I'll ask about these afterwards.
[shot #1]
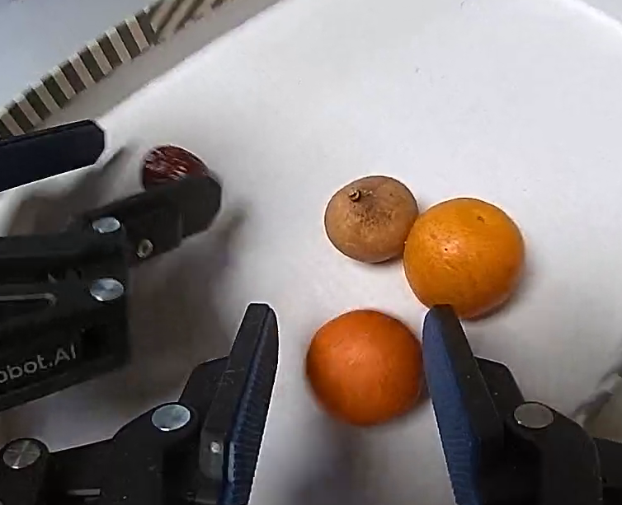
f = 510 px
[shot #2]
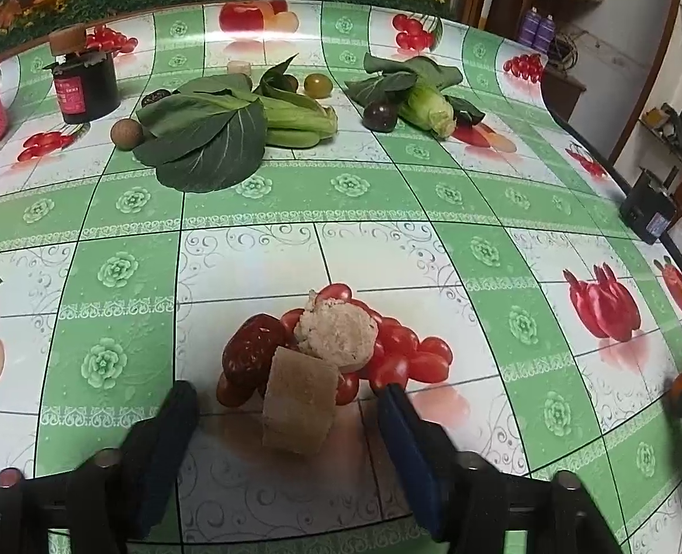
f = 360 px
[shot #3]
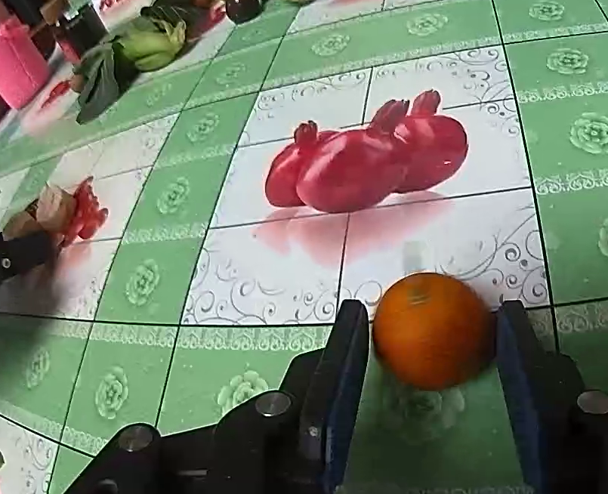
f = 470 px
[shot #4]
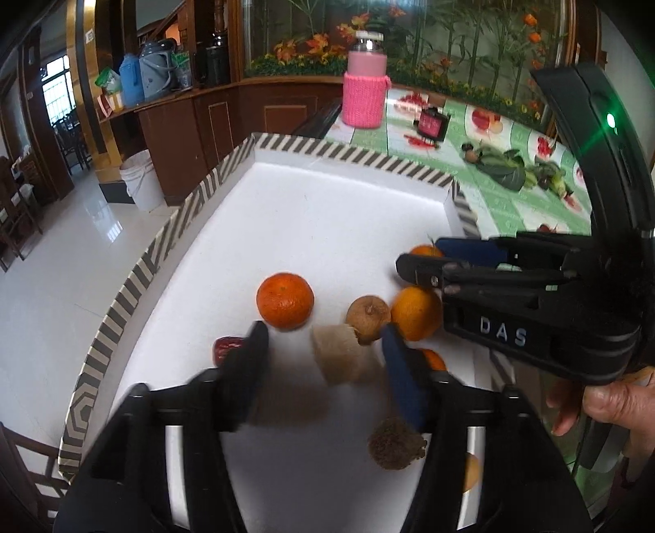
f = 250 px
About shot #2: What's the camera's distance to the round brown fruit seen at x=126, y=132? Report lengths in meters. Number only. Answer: 0.199
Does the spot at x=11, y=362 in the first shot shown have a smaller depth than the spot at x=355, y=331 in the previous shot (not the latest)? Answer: Yes.
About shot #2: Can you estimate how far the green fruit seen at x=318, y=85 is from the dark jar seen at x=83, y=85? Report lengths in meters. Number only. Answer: 0.205
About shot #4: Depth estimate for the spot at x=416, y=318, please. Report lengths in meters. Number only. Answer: 0.135
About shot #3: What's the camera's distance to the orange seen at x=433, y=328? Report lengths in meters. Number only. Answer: 0.106
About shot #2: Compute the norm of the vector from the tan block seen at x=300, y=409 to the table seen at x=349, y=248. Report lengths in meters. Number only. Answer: 0.096
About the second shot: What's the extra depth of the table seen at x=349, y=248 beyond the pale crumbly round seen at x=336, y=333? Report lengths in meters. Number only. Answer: 0.052
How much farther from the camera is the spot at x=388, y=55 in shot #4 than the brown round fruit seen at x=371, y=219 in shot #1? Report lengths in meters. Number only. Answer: 0.763
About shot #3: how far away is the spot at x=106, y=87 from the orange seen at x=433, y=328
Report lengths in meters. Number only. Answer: 0.343
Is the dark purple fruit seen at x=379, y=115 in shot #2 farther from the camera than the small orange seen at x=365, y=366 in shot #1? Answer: Yes.
